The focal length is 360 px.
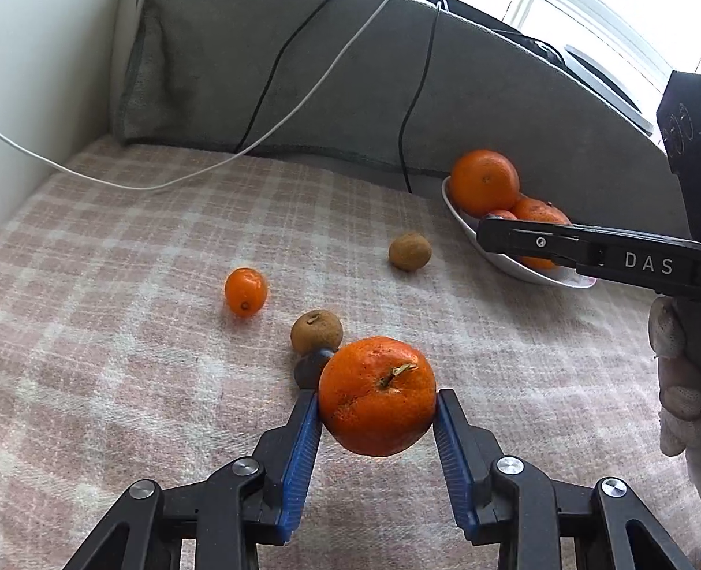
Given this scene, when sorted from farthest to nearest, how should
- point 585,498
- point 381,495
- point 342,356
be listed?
point 381,495, point 342,356, point 585,498

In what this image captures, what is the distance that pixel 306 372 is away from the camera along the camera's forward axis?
0.156 metres

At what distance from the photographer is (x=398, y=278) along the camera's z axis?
0.809 feet

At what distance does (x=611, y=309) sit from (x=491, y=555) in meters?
0.319

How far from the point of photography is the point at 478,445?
8.1 cm

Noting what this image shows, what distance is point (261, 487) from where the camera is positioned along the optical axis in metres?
0.071

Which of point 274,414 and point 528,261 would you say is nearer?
point 274,414

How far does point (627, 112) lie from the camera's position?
366 millimetres

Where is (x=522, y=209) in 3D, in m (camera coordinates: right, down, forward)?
(0.152, -0.069, 0.286)

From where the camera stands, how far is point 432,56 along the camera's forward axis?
0.284 meters

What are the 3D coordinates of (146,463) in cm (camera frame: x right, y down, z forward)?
(-8.4, 7.0, 11.4)

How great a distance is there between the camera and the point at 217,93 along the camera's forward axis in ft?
0.993

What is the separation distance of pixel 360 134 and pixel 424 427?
30.8 cm

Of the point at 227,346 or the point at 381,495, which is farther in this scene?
the point at 227,346

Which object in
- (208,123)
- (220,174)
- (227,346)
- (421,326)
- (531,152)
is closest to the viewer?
(227,346)

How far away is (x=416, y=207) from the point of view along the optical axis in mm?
336

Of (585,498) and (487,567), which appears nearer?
(585,498)

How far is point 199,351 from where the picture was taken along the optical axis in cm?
16.3

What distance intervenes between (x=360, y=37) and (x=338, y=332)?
27.3 centimetres

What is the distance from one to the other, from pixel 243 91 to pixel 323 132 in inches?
3.68

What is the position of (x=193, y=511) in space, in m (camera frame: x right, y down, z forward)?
(-0.036, 0.049, 0.061)

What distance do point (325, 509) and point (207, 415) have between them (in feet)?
0.211

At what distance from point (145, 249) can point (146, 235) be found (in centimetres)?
1.4
